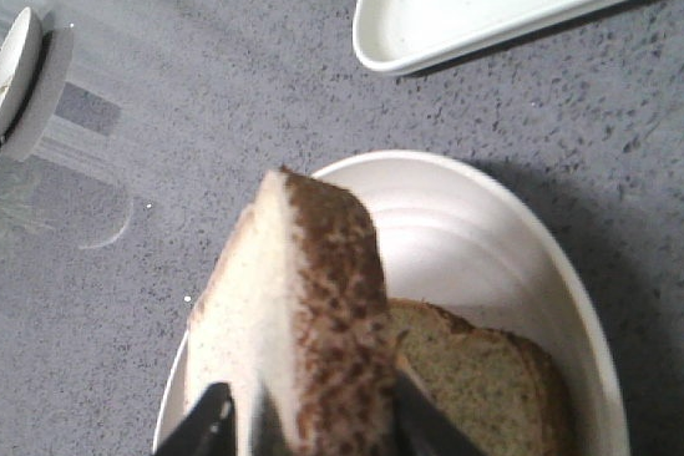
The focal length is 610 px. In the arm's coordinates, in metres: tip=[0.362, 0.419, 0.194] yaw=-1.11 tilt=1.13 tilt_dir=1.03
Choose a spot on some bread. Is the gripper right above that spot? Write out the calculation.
Bread: at (495, 384)
Spot straight below the gripper: (314, 423)
Offset right in the image ~ 0.008 m
Offset up in the image ~ 0.015 m
Image right, in the arm's axes = (cos(yaw), sin(yaw)) = (cos(-1.11), sin(-1.11)) = (0.445, -0.896)
Image up, in the arm's axes = (-sin(yaw), cos(yaw)) = (0.896, 0.445)
Move = offset right * image right + offset up * image up = 0.008 * (0.445, -0.896) + 0.015 * (0.896, 0.445) = (0.017, 0.000) m
New position = tip + move = (0.362, 0.419) + (0.017, 0.000) = (0.379, 0.419) m
Distance to move = sqrt(0.017**2 + 0.000**2) = 0.017 m
Lined up (within 0.02 m)? 0.017 < 0.02, so yes
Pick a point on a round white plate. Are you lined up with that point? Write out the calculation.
Round white plate: at (465, 249)
Spot straight below the gripper: (314, 423)
Offset right in the image ~ -0.002 m
Offset up in the image ~ 0.060 m
Image right, in the arm's axes = (cos(yaw), sin(yaw)) = (cos(-1.11), sin(-1.11)) = (0.445, -0.896)
Image up, in the arm's axes = (-sin(yaw), cos(yaw)) = (0.896, 0.445)
Move = offset right * image right + offset up * image up = -0.002 * (0.445, -0.896) + 0.060 * (0.896, 0.445) = (0.053, 0.028) m
New position = tip + move = (0.362, 0.419) + (0.053, 0.028) = (0.415, 0.447) m
Distance to move = sqrt(0.053**2 + 0.028**2) = 0.060 m
Lined up (within 0.02 m)? 0.060 >= 0.02, so no
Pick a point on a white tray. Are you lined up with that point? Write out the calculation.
White tray: at (420, 19)
Spot straight below the gripper: (314, 423)
Offset right in the image ~ -0.010 m, ignoring height (the point only appears right of the landing spot because of the viewpoint)
Offset up in the image ~ 0.171 m
Image right, in the arm's axes = (cos(yaw), sin(yaw)) = (cos(-1.11), sin(-1.11)) = (0.445, -0.896)
Image up, in the arm's axes = (-sin(yaw), cos(yaw)) = (0.896, 0.445)
Move = offset right * image right + offset up * image up = -0.010 * (0.445, -0.896) + 0.171 * (0.896, 0.445) = (0.149, 0.085) m
New position = tip + move = (0.362, 0.419) + (0.149, 0.085) = (0.511, 0.504) m
Distance to move = sqrt(0.149**2 + 0.085**2) = 0.172 m
Lined up (within 0.02 m)? 0.172 >= 0.02, so no
